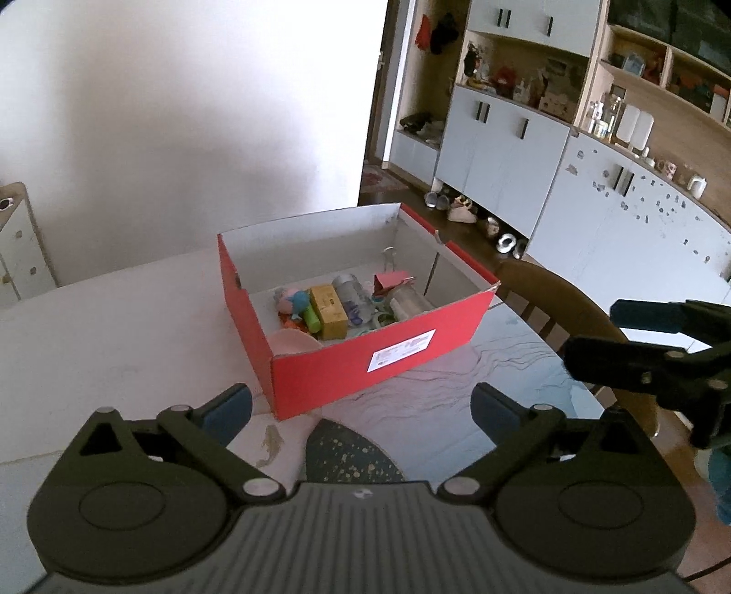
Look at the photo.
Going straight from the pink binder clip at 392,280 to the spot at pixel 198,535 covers 424 mm.
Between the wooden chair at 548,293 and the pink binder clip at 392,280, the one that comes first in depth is the pink binder clip.
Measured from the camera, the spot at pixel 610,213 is 1481 mm away.
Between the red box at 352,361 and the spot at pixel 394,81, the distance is 3039 mm.
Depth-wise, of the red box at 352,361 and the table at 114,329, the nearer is the red box.
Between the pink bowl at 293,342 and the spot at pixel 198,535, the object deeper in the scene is the pink bowl at 293,342.
